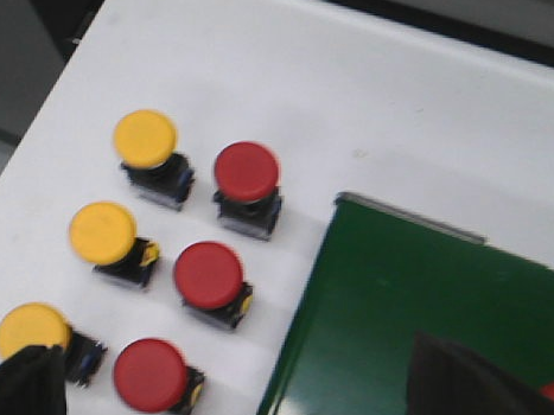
[INFO] Distance (the red button at (246, 170), the yellow button at (145, 134)) (centimetres): 6.4
[INFO] the yellow button at (145, 134) camera distance (centimetres): 33.9
[INFO] the red button at (246, 170) physical width (centimetres): 3.6
[INFO] the yellow button at (145, 134) breadth (centimetres): 3.6
[INFO] range to the red button at (246, 170) (centimetres): 32.7
